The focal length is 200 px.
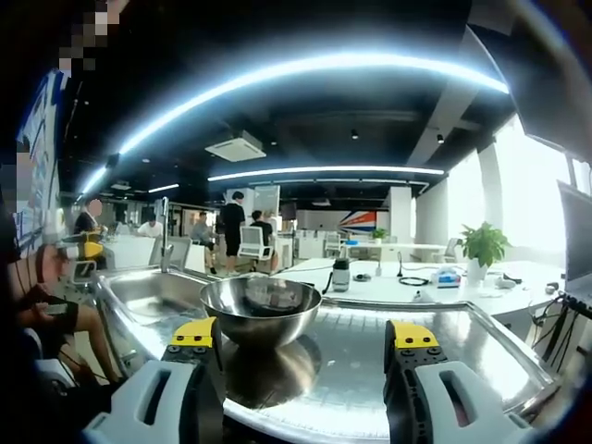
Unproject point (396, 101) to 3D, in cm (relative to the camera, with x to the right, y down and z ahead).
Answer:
(123.8, -174.4, 207.6)

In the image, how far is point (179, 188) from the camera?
4.955m

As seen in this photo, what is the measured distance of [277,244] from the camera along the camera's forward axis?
165.37 inches

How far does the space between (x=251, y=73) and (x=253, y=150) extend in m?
1.895

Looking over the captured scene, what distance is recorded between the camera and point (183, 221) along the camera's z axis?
15.788 feet

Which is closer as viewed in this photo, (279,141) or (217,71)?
(217,71)

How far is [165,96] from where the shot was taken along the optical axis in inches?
67.65

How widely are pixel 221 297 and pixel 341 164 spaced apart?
4.394m

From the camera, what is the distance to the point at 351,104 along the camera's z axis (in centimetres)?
233.5

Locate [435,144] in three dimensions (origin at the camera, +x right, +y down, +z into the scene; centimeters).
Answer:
(237.1, -152.9, 279.9)

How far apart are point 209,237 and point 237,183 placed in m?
1.880

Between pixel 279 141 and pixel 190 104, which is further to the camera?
pixel 279 141

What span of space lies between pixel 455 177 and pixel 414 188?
64.35 inches

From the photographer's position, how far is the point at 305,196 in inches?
206.51

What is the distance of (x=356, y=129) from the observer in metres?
2.941

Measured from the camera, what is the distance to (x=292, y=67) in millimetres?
1634

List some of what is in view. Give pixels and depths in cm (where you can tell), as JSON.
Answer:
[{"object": "sink", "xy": [153, 291], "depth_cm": 57.6}, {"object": "bowl", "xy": [262, 310], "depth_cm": 33.4}, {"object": "bottle", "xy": [341, 276], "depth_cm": 75.6}, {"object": "plant", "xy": [483, 250]}, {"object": "seated person", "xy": [55, 296]}, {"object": "counter", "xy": [444, 342], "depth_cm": 24.9}]

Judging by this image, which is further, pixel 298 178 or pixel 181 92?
pixel 298 178
